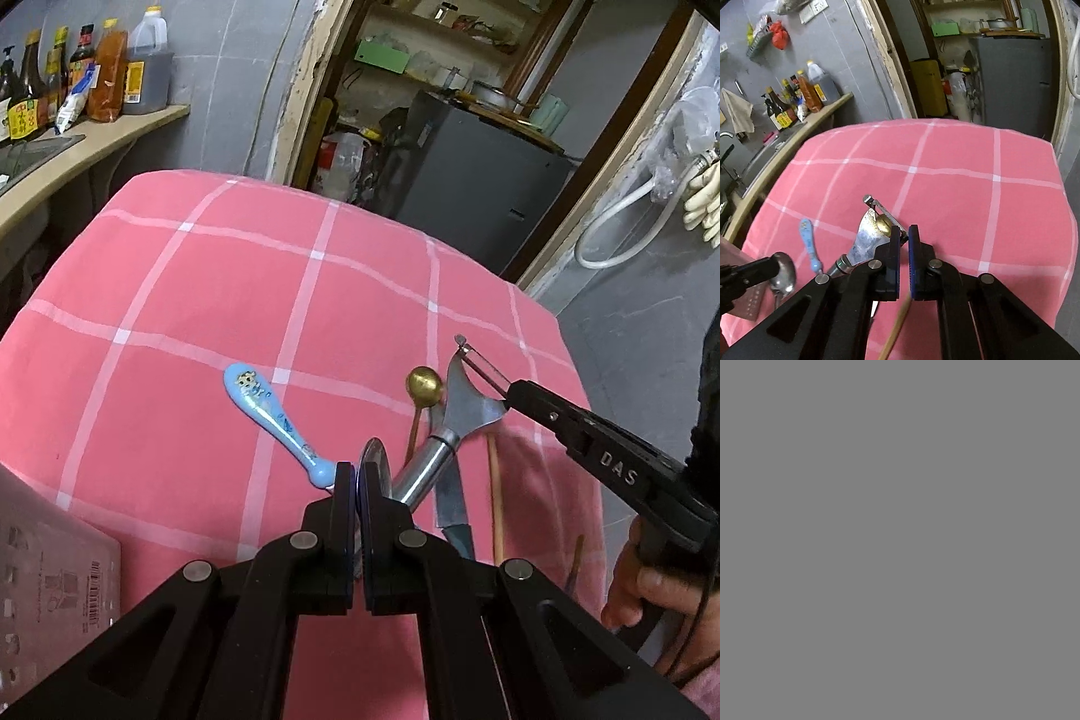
Q1. Please determine whether the surface at x=793, y=177 is closer to the camera than the surface at x=823, y=127.
A) Yes
B) No
A1. A

Q2. How far does the surface at x=839, y=78 lie from the point of view of this shot?
A) 67 centimetres
B) 114 centimetres
A2. A

Q3. Distance to the surface at x=904, y=42 exceeds distance to the surface at x=1002, y=253 by how much?
A) 534 centimetres
B) 121 centimetres
C) 199 centimetres
D) 326 centimetres
A3. B

Q4. How far from the surface at x=793, y=177 is the surface at x=798, y=123?
A) 58 centimetres
B) 28 centimetres
C) 14 centimetres
A4. A

Q5. The surface at x=895, y=281 — depth?
A) 1 centimetre
B) 7 centimetres
C) 15 centimetres
D) 3 centimetres
A5. B

Q6. Say the depth of the surface at x=798, y=123.
A) 123 centimetres
B) 71 centimetres
A6. B

Q7. how far between the surface at x=823, y=127 and the surface at x=1002, y=253
A) 78 centimetres
B) 50 centimetres
C) 122 centimetres
D) 189 centimetres
A7. A

